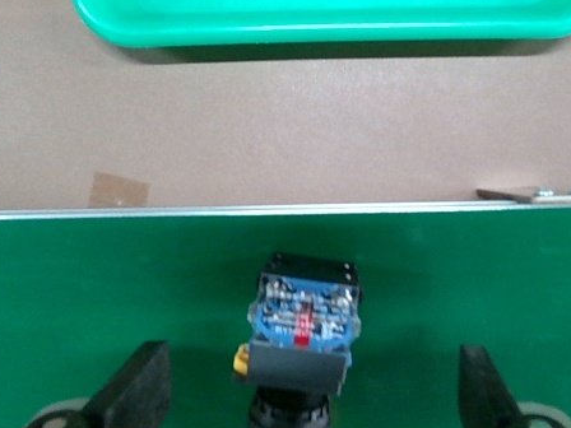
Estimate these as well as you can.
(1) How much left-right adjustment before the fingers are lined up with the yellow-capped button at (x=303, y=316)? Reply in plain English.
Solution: 4 mm to the left, roughly.
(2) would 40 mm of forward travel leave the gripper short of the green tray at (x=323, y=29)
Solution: Yes
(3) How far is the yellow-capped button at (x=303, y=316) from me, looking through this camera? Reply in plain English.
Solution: Depth: 148 mm.
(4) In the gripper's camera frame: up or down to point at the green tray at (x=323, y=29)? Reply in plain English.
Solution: Move the hand up.
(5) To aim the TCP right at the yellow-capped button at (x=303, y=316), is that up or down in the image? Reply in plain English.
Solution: Needs to go up.
